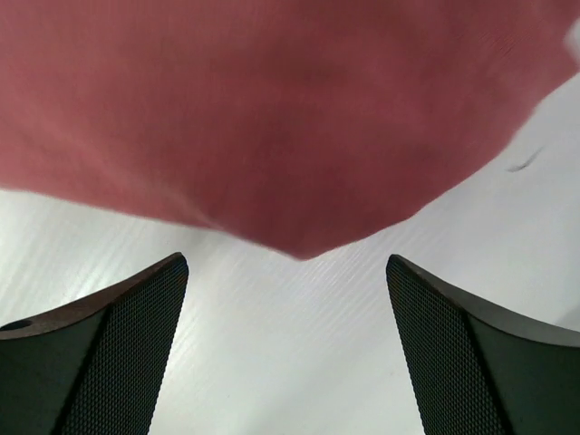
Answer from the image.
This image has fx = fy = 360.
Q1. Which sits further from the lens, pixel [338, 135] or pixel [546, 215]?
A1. pixel [546, 215]

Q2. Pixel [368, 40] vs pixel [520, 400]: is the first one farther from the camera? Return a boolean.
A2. true

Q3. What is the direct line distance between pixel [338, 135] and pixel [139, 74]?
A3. around 7.6 cm

